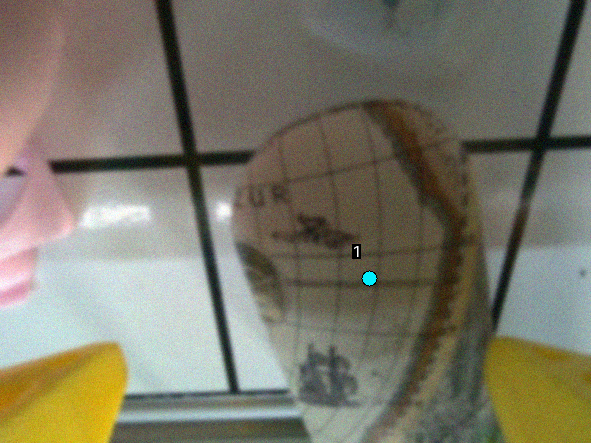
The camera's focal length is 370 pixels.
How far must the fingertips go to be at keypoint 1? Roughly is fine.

roughly 0.03 m

